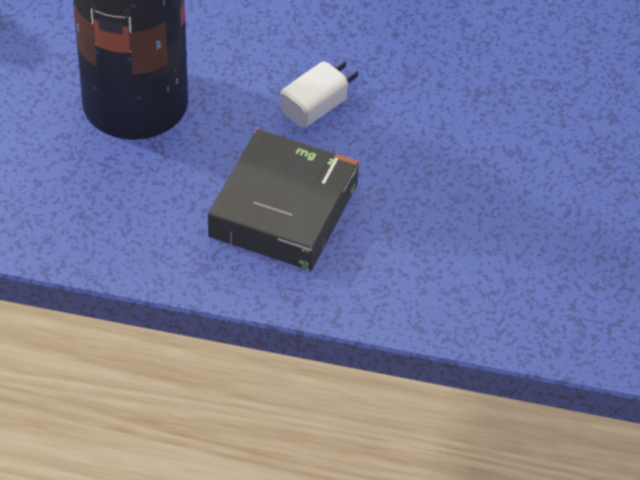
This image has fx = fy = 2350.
Determine the distance from the box at (283, 199) to the charger at (315, 93). (in m) Number only.
=> 0.10
Where along the depth axis is the charger at (315, 93), counting from the camera in m? Number only.
=> 1.66
Point (183, 87) and point (291, 240): distance in m? Number only.
=> 0.16
How far from the camera would you say the box at (283, 199) is in m? Number only.
=> 1.59
Is distance camera to point (291, 240) smaller than 2.2 metres?
=> Yes
ok so point (254, 214) and point (407, 380), which one is further away from the camera in this shot
=> point (407, 380)
